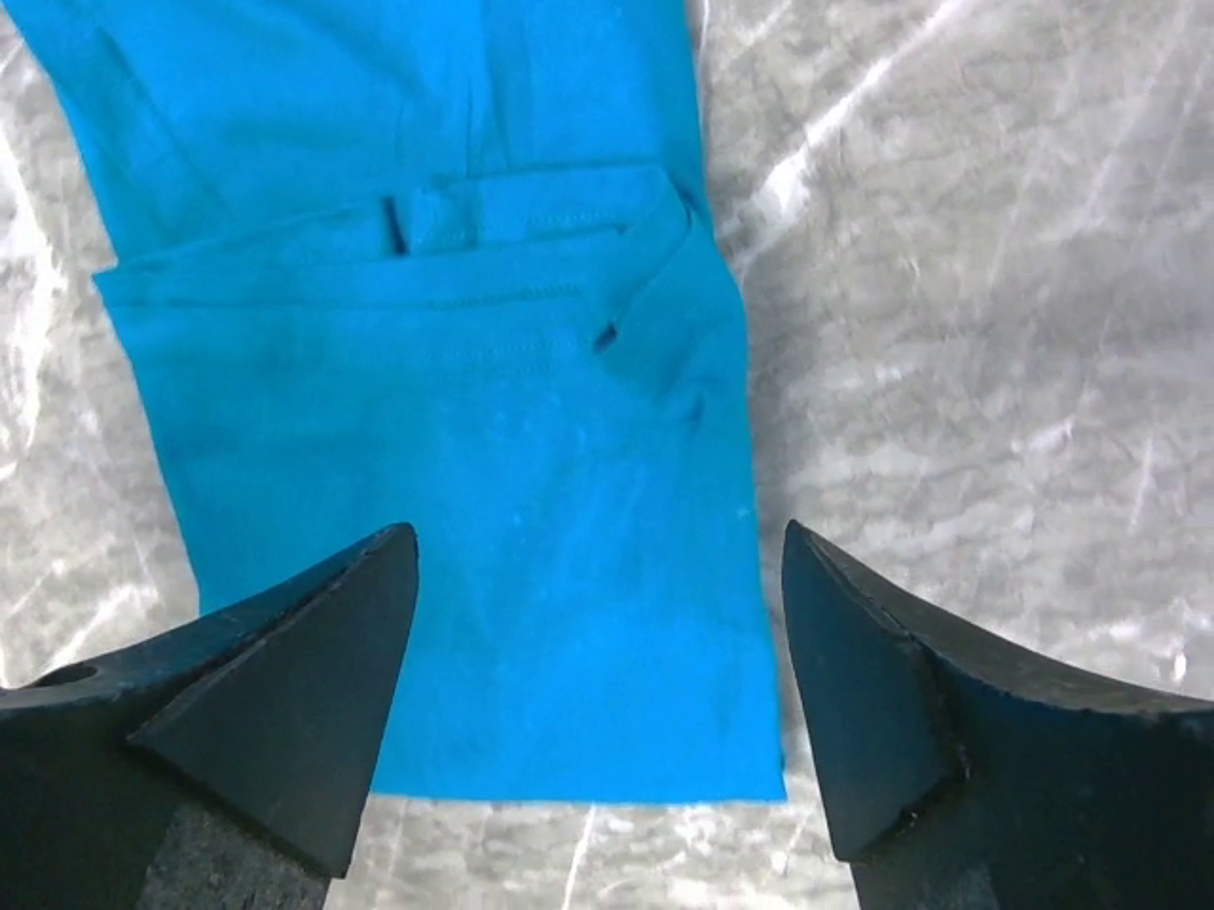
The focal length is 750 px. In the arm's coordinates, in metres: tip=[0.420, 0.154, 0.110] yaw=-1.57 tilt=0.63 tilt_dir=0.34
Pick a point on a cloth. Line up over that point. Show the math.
Cloth: pixel (420, 289)
Where the gripper would land: (671, 440)
Offset right in the image ≈ -0.077 m
Offset up in the image ≈ 0.043 m
Image right, in the arm's axes = (cos(yaw), sin(yaw)) = (cos(-1.57), sin(-1.57)) = (0.001, -1.000)
Image up, in the arm's axes = (-sin(yaw), cos(yaw)) = (1.000, 0.001)
Move = offset right · image right + offset up · image up = -0.077 · (0.001, -1.000) + 0.043 · (1.000, 0.001) = (0.043, 0.077) m
Target = tip + move = (0.420, 0.154) + (0.043, 0.077) = (0.463, 0.231) m
Distance to move = √(0.043² + 0.077²) = 0.088 m
Already lined up (within 0.02 m)? 0.088 ≥ 0.02, so no
